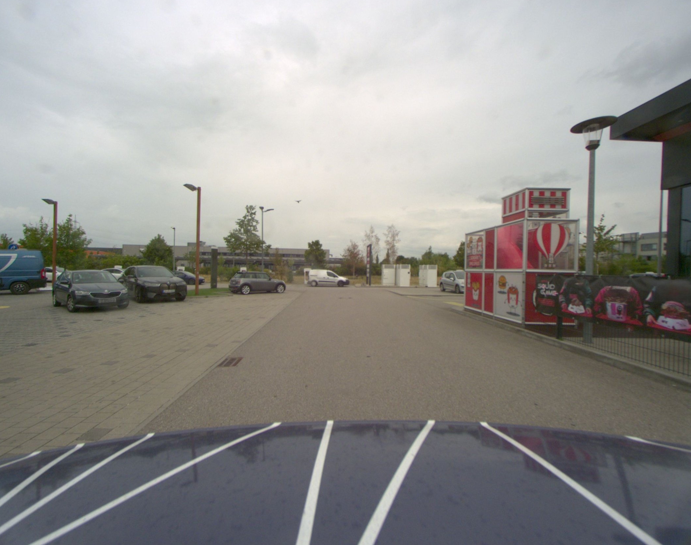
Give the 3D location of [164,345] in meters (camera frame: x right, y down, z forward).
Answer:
(-4.09, 1.63, 6.50)

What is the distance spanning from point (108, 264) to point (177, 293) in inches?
1155

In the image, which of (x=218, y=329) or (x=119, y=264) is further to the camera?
(x=119, y=264)

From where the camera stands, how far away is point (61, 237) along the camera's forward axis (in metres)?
19.7

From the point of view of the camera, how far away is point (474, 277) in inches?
369

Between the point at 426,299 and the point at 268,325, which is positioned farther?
the point at 426,299

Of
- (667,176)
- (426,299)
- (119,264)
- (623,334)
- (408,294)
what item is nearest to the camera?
(623,334)

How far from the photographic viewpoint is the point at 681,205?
10.1 metres

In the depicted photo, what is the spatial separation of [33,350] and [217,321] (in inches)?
169

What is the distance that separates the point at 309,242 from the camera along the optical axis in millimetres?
39425

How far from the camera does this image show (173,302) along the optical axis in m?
14.2

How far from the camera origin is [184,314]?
34.6ft

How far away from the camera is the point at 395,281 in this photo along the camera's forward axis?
33.0 meters

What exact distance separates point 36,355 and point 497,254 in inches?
428

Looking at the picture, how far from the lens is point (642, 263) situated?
240ft

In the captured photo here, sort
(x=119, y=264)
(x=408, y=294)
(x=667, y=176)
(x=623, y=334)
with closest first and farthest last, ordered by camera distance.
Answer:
(x=623, y=334), (x=667, y=176), (x=408, y=294), (x=119, y=264)

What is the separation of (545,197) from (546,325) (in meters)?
3.98

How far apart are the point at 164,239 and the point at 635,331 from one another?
43.4 metres

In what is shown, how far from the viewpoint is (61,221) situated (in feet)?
64.8

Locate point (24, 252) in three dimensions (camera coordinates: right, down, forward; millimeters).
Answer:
(-18396, -1158, 16138)

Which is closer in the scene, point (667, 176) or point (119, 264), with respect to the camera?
point (667, 176)

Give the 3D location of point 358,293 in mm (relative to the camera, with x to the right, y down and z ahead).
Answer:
(814, 1436, 20098)

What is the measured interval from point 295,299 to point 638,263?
298 ft
